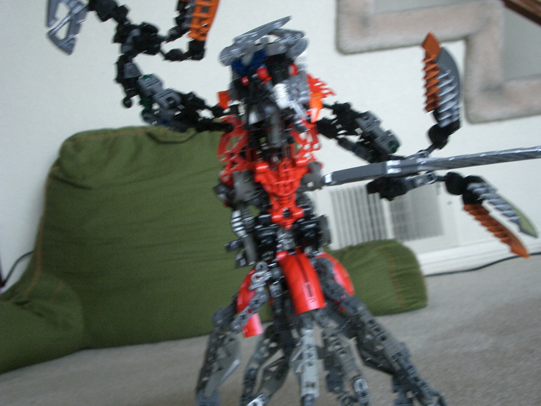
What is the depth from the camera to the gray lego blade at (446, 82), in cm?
57.5
